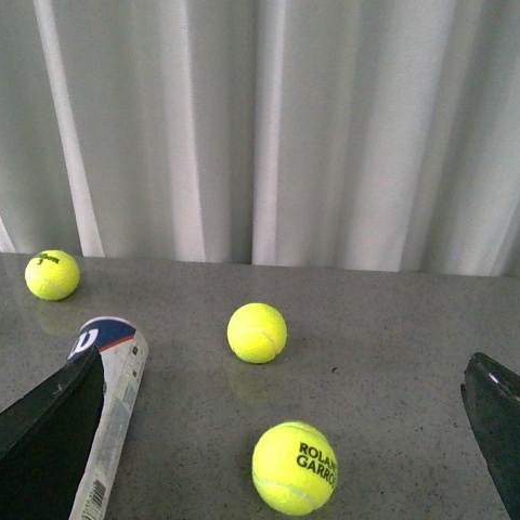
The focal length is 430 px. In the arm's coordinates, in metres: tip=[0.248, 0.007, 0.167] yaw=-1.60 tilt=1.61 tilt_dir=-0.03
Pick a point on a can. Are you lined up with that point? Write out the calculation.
Can: at (116, 391)
Spot straight below the gripper: below the picture
Error right in the picture: about -0.125 m
Error up in the picture: about 0.208 m
Picture right, in the arm's axes = (cos(yaw), sin(yaw)) = (cos(-1.60), sin(-1.60)) = (-0.029, -1.000)
Picture up, in the arm's axes = (-sin(yaw), cos(yaw)) = (1.000, -0.029)
Move = error right * picture right + error up * picture up = -0.125 * (-0.029, -1.000) + 0.208 * (1.000, -0.029) = (0.212, 0.119) m
Target = tip + move = (0.248, 0.007) + (0.212, 0.119) = (0.460, 0.126) m
Distance to move = sqrt(0.212^2 + 0.119^2) = 0.243 m
Lined up (within 0.02 m)? 0.243 >= 0.02, so no
